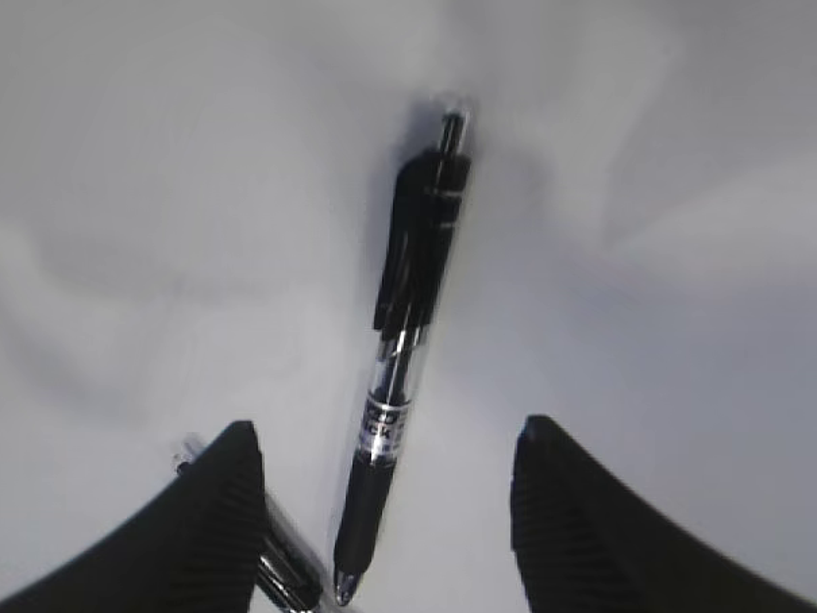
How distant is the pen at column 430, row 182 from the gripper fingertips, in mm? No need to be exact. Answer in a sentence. That's about 60 millimetres.
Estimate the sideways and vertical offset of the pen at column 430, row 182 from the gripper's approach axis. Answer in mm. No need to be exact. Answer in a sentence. Move the gripper 12 millimetres to the right and 35 millimetres up.
